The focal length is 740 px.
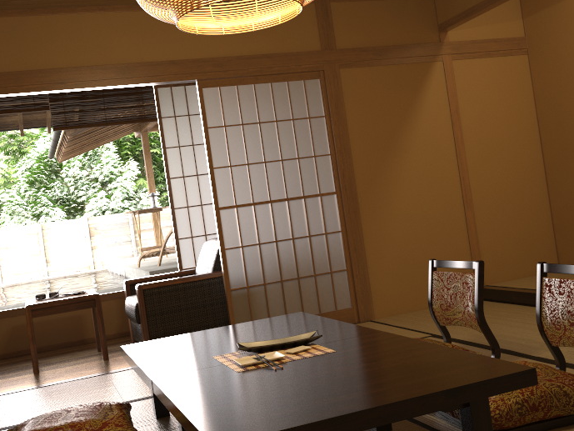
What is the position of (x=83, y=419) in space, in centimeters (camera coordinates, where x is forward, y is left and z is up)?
(315, 86, -87)

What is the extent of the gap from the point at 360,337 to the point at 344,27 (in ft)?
10.7

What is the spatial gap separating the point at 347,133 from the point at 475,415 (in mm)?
3594

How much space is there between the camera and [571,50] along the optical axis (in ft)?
18.9

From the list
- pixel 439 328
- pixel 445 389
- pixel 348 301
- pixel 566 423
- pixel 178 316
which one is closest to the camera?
pixel 445 389

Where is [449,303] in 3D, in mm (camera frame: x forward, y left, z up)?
(3920, -857, -461)

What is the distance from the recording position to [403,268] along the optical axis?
5767mm

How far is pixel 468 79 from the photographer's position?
6034mm

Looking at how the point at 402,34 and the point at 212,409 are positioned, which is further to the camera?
the point at 402,34

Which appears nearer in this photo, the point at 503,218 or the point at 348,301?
the point at 503,218

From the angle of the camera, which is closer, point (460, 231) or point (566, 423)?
point (566, 423)

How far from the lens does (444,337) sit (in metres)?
4.08

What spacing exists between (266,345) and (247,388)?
1.84ft

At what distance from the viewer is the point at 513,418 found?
264 cm

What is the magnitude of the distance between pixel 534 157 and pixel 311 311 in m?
3.35

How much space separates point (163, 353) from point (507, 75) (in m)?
4.11

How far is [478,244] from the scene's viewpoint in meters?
5.99

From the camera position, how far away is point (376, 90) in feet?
18.9

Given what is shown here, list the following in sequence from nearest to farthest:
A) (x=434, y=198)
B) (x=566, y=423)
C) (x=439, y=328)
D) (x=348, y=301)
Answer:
(x=566, y=423)
(x=439, y=328)
(x=434, y=198)
(x=348, y=301)

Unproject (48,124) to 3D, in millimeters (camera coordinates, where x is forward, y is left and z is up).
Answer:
(7970, 2588, 986)

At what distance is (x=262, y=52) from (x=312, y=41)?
1.39 ft

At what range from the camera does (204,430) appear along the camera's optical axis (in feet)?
6.70

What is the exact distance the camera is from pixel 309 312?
901 cm
